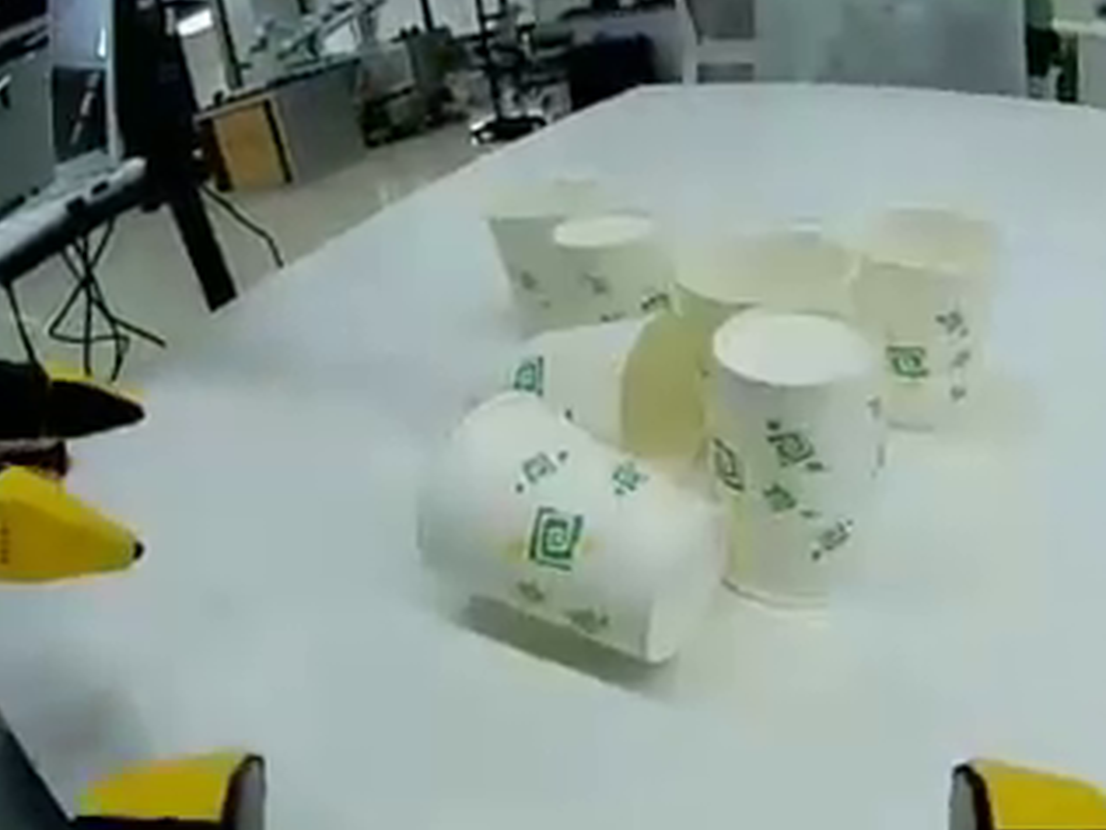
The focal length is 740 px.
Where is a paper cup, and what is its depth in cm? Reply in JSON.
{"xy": [565, 530], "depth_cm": 22.1}
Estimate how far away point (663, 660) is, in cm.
23.4
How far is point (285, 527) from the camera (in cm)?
32.7
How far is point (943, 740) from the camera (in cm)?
19.0
